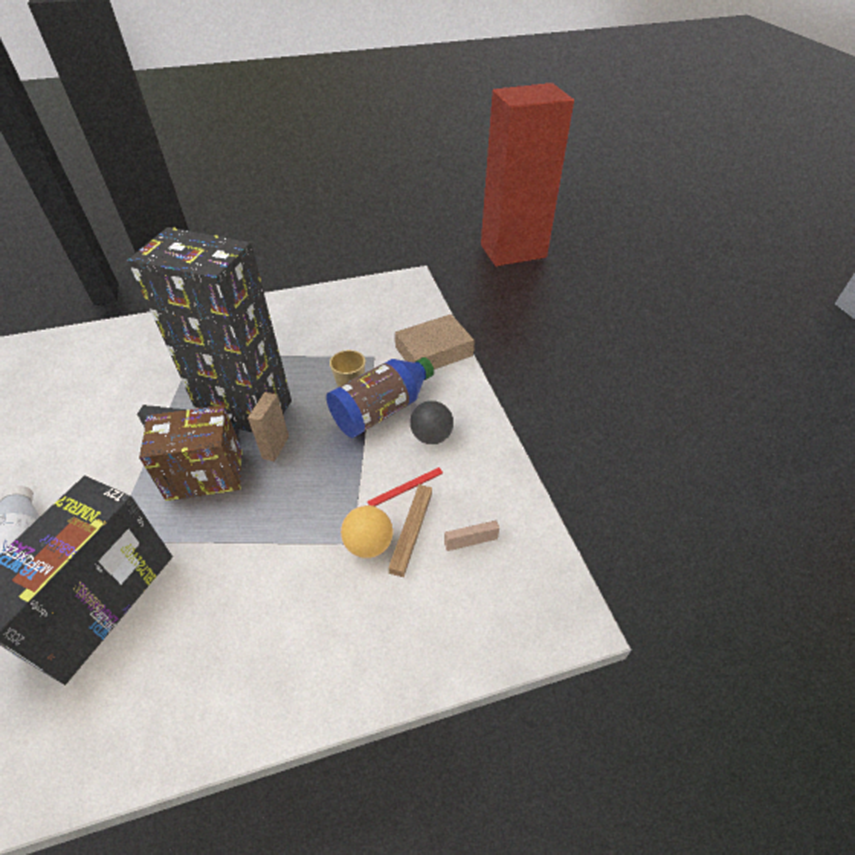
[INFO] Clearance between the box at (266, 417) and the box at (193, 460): 2.6 cm
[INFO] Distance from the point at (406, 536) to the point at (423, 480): 8.7 cm
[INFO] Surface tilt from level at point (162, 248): 0°
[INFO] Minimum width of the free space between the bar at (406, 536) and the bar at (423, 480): 0.6 cm
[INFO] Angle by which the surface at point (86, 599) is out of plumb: 0°
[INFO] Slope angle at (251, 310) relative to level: 90°
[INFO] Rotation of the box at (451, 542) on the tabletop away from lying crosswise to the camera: 15°
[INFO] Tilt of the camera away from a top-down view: 42°
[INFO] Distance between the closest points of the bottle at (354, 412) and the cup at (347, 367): 1.3 cm
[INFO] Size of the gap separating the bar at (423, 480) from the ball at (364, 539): 2.8 cm
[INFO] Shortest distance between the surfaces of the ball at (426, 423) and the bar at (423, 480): 3.1 cm
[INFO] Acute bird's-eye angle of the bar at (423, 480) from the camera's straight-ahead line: 60°
